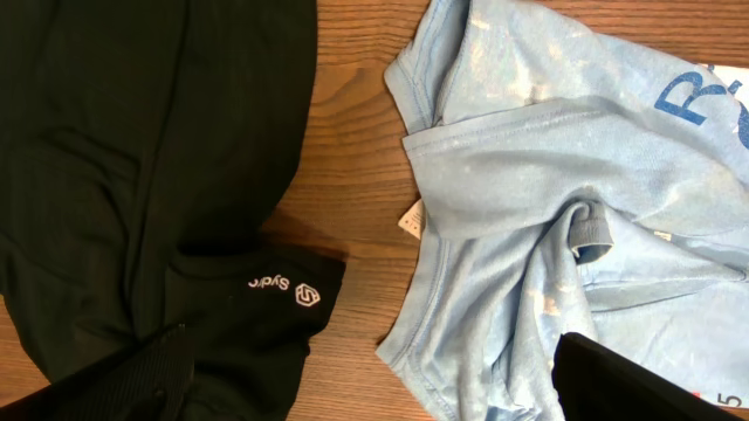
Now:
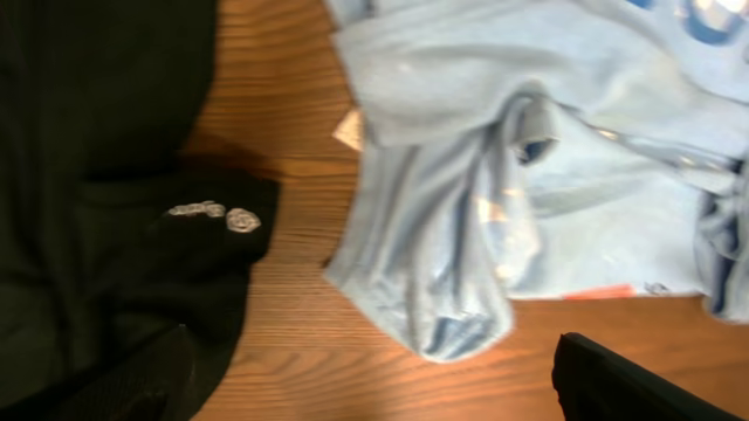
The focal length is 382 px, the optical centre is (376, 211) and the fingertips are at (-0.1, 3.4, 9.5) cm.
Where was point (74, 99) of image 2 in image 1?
[182, 182]
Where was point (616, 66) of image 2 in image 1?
[670, 176]
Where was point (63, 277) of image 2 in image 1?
[145, 335]
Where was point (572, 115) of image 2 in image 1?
[628, 219]
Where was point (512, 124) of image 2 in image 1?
[567, 226]
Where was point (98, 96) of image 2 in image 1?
[202, 180]
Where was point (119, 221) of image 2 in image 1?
[203, 290]
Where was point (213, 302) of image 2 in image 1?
[273, 370]
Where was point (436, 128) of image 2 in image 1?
[492, 224]
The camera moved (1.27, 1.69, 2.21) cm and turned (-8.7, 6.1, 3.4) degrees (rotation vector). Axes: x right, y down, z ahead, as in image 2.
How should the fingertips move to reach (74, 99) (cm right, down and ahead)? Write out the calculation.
Match in image 1: (182, 182)
Lens distortion: small
Corrected for the turn = (182, 182) rotated by (8.7, -6.1, -3.4) degrees = (119, 133)
Shift in x = 119 - 74 = 45 px
Pixels from centre = 119 - 376 = -257 px
Depth = (focal length * move right - pixels from centre * move ahead) / shift = (382 * 1.27 - (-257) * 2.21) / 45 = (485.14 - (-567.97)) / 45 = 1053.11 / 45 = 23.4 cm
Right of the camera: about -18.8 cm
Down from the camera: about -6.9 cm
Offset = (right, down, depth) - fingertips = (-18.8, -6.9, 23.4) - (-0.1, 3.4, 9.5) = (-18.7, -10.3, 13.9) cm
If I closed now, would that point be between the fingertips? no
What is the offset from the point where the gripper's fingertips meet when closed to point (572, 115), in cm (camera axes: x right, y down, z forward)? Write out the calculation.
Match in image 1: (628, 219)
Lens distortion: small
Corrected for the turn = (628, 219) rotated by (8.7, -6.1, -3.4) degrees = (574, 149)
Shift in y = 149 - 115 = 34 px
Pixels from centre = 149 - 211 = -62 px
Depth = (focal length * move down - pixels from centre * move ahead) / shift = (382 * 1.69 - (-62) * 2.21) / 34 = (645.58 - (-137.02)) / 34 = 782.6 / 34 = 23.0 cm
Right of the camera: about 12.0 cm
Down from the camera: about -5.9 cm
Offset = (right, down, depth) - fingertips = (12.0, -5.9, 23.0) - (-0.1, 3.4, 9.5) = (12.1, -9.3, 13.5) cm
If I closed now, would that point be between the fingertips? no
